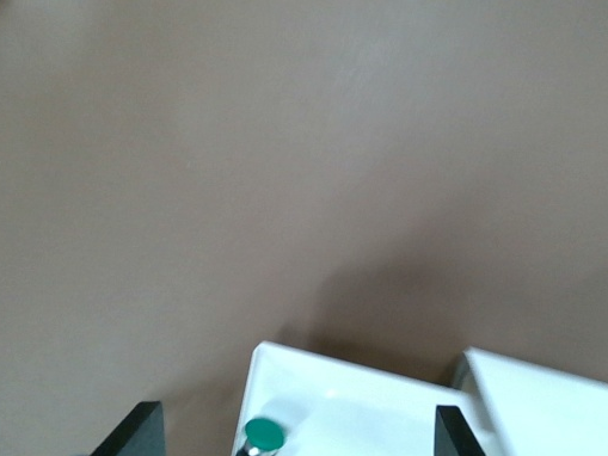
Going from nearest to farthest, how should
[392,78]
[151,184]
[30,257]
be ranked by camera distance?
[392,78] < [151,184] < [30,257]

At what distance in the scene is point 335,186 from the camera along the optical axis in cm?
44.6

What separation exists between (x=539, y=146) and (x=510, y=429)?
0.807ft

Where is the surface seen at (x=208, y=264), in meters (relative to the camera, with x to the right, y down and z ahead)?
(-0.098, 0.038, 0.483)

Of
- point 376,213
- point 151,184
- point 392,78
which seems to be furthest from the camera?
point 151,184

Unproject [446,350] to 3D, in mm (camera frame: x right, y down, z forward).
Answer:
(146, 126, 462)

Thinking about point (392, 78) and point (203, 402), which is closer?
point (392, 78)

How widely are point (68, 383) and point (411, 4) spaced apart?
1.771ft

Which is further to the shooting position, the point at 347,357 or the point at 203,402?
the point at 203,402

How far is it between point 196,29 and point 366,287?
0.956ft

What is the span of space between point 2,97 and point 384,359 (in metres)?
0.465

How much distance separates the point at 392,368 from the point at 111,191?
0.341 m

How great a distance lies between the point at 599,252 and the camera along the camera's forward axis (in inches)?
16.45

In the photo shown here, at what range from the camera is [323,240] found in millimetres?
459

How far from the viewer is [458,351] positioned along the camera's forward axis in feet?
1.510

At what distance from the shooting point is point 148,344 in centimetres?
51.3

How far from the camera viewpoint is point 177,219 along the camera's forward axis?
0.478 m

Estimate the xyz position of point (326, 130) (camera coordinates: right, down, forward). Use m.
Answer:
(0.022, -0.091, 0.437)

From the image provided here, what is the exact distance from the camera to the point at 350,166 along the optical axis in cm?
44.0

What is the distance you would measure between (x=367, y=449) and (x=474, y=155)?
0.960 feet

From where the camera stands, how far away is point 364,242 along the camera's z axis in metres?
0.453

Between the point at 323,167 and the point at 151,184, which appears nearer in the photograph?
the point at 323,167

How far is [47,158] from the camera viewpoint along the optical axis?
486mm
